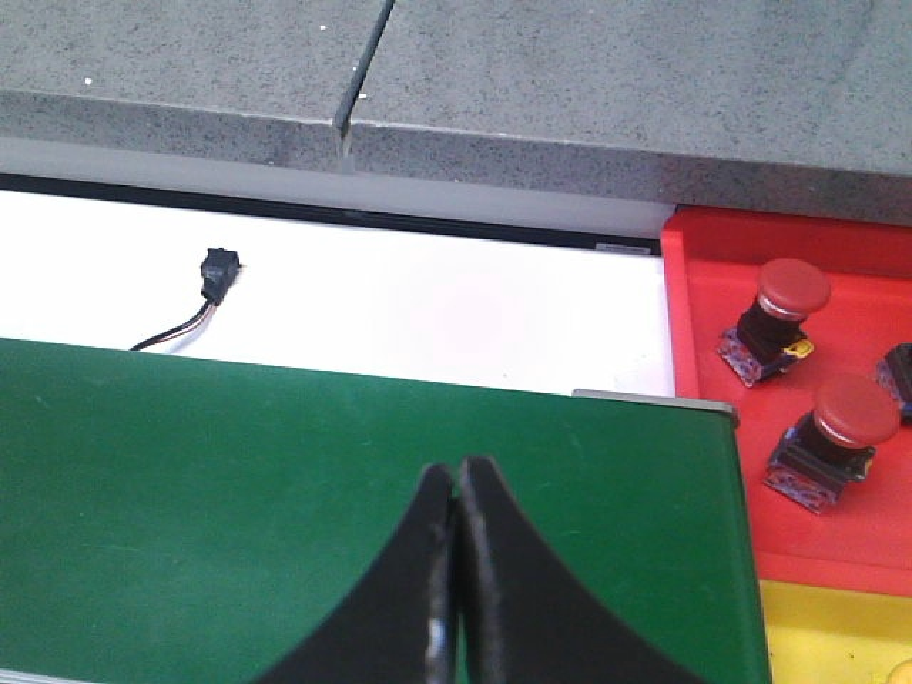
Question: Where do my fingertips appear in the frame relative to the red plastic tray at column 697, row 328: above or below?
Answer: Below.

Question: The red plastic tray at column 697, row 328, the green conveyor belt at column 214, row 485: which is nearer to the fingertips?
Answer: The green conveyor belt.

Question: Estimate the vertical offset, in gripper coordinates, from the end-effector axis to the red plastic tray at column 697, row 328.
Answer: Down by 90 mm.

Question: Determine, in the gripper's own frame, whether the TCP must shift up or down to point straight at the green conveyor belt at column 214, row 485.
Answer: Down.

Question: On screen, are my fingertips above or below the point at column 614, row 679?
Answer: Above.

